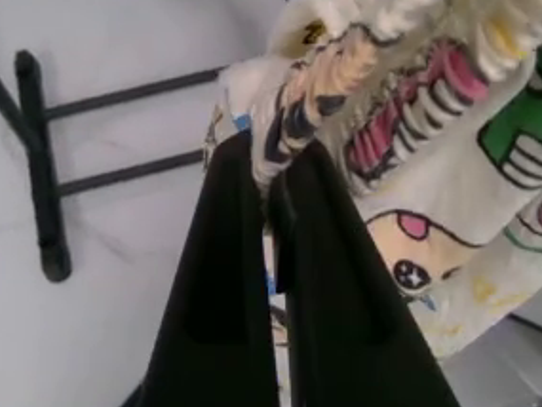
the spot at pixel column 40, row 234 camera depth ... 88 centimetres
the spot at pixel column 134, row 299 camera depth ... 89 centimetres
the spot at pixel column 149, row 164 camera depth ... 96 centimetres
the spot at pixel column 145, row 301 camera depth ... 89 centimetres
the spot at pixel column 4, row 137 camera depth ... 96 centimetres
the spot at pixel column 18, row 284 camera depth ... 88 centimetres
